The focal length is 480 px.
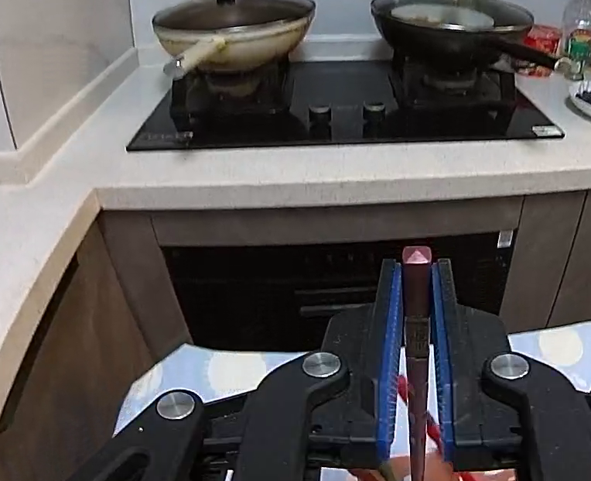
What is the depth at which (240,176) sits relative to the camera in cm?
68.8

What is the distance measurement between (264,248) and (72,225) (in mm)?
302

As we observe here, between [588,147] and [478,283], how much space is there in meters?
0.311

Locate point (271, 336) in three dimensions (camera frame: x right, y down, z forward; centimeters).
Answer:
(-5.1, 18.2, 89.6)

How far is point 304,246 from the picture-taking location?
2.480 feet

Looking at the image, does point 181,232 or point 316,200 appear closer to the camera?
point 316,200

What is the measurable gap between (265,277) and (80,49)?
58.5 cm

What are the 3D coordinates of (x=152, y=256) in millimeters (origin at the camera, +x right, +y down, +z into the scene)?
(-243, 34, 780)

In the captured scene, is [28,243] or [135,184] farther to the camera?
[135,184]

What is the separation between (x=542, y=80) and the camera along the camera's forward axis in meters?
0.950

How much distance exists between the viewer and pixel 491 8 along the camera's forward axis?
75.6 centimetres

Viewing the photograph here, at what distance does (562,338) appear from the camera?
461 mm

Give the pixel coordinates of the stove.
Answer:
[338, 109]

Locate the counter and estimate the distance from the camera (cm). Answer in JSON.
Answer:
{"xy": [338, 165], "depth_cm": 69.5}

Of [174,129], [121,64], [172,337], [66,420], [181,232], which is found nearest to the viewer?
[66,420]

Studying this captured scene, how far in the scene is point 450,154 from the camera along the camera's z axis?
70.4 centimetres

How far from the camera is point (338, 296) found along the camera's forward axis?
82.4cm

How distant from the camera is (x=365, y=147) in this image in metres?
0.734

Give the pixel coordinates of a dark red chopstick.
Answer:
[415, 389]

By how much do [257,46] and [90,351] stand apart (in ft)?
1.850
